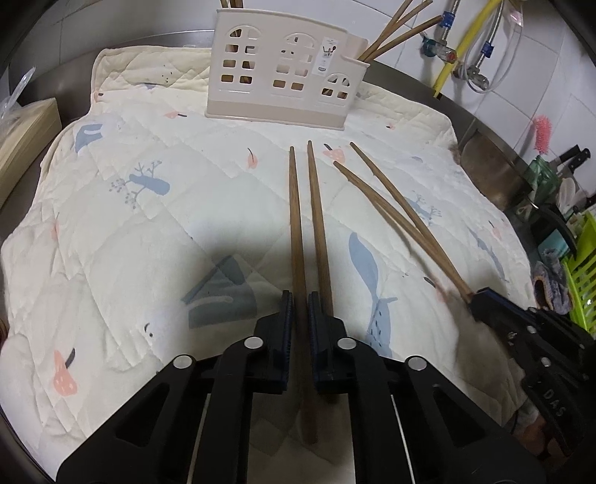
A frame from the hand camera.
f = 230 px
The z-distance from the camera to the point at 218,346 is 100 mm.
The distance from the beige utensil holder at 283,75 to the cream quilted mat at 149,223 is 214 mm.
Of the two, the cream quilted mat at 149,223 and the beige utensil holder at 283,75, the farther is the beige utensil holder.
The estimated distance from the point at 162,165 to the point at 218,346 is 158 mm.
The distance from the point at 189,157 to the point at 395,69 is 404 mm.
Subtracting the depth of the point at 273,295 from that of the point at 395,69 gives 195 mm.
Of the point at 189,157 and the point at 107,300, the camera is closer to the point at 107,300.
